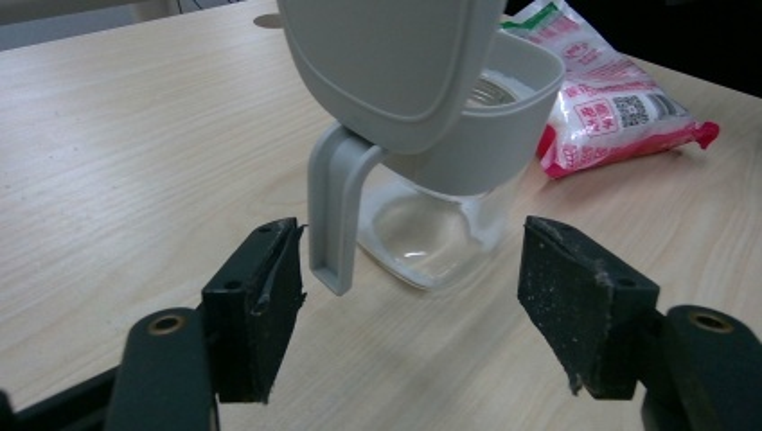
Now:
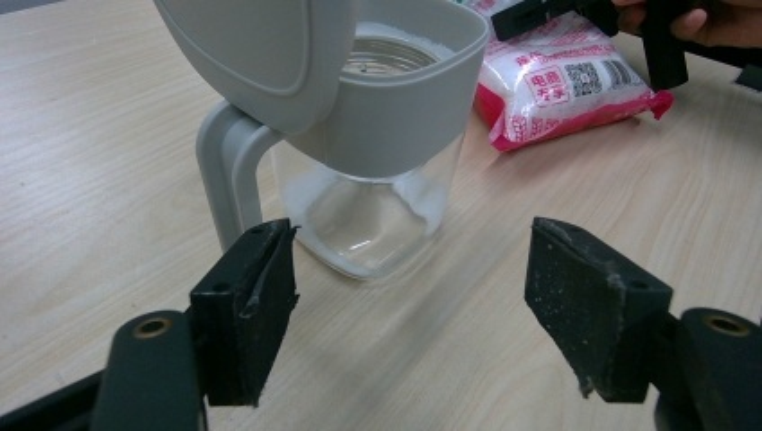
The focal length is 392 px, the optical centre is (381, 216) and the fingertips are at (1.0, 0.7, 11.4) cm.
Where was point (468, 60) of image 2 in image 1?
[547, 96]
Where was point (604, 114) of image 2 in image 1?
[651, 143]
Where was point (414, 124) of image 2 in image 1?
[498, 150]
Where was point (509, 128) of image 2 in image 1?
[560, 156]
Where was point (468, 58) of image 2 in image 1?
[547, 95]
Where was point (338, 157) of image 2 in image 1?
[428, 175]
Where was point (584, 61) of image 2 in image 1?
[630, 95]
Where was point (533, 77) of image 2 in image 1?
[583, 109]
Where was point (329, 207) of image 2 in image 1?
[396, 220]
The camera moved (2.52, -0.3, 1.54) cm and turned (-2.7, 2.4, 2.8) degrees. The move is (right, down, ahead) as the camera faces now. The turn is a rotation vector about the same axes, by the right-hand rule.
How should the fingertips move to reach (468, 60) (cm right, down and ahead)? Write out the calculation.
Match in image 1: (547, 96)
Lens distortion: small
Without the rotation = (547, 96) rotated by (2.7, -2.4, -2.8) degrees = (524, 70)
Disparity in x = 524 - 468 = 56 px
Pixels from centre = 524 - 381 = 143 px
Depth = (focal length · move right - pixels from centre · move ahead) / disparity = (392 · 2.52 - 143 · 1.54) / 56 = (987.84 - 220.22) / 56 = 767.62 / 56 = 13.7 cm
Right of the camera = (x - centre x) · depth / focal length = (468 - 381) · 13.7 / 392 = 3.0 cm
Down from the camera = (y - centre y) · depth / focal length = (60 - 216) · 13.7 / 392 = -5.5 cm
From the fingertips = (right, down, depth) - fingertips = (3.0, -5.5, 13.7) - (1.0, 0.7, 11.4) = (2.0, -6.2, 2.3) cm
Would closing now pinch that exact spot? no
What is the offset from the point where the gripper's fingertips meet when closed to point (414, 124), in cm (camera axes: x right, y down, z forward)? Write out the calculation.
Match in image 1: (498, 150)
Lens distortion: small
Without the rotation = (498, 150) rotated by (2.7, -2.4, -2.8) degrees = (478, 126)
Disparity in x = 478 - 414 = 64 px
Pixels from centre = 478 - 381 = 97 px
Depth = (focal length · move right - pixels from centre · move ahead) / disparity = (392 · 2.52 - 97 · 1.54) / 64 = (987.84 - 149.38) / 64 = 838.46 / 64 = 13.1 cm
Right of the camera = (x - centre x) · depth / focal length = (414 - 381) · 13.1 / 392 = 1.1 cm
Down from the camera = (y - centre y) · depth / focal length = (124 - 216) · 13.1 / 392 = -3.1 cm
From the fingertips = (right, down, depth) - fingertips = (1.1, -3.1, 13.1) - (1.0, 0.7, 11.4) = (0.1, -3.8, 1.7) cm
Would closing now pinch that exact spot? no
